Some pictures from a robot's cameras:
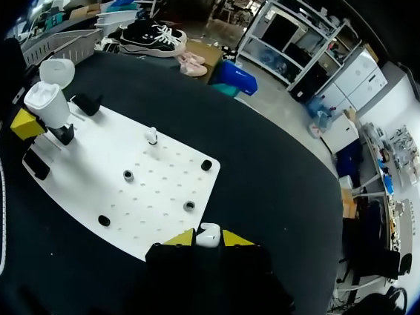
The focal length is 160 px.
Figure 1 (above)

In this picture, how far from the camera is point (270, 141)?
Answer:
30 cm
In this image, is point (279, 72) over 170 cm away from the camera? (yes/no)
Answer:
Yes
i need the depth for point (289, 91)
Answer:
255 cm
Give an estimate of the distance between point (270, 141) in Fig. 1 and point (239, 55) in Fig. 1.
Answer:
303 cm
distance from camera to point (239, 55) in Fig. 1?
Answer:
255 cm
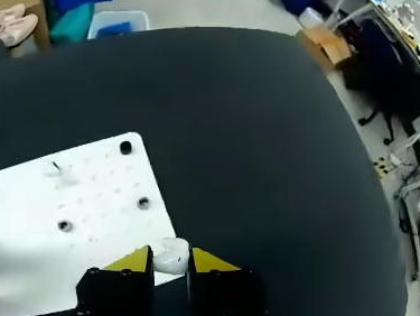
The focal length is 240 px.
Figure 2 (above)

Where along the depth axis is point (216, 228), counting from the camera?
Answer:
24 cm
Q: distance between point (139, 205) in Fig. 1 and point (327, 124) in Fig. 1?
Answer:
239 cm
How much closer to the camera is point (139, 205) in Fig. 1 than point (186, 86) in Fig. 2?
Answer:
14 cm
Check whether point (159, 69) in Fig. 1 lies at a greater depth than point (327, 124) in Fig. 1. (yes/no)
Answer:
No
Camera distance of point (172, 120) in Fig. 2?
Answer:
27 cm
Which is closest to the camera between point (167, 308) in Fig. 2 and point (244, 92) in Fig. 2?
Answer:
Point (167, 308) in Fig. 2
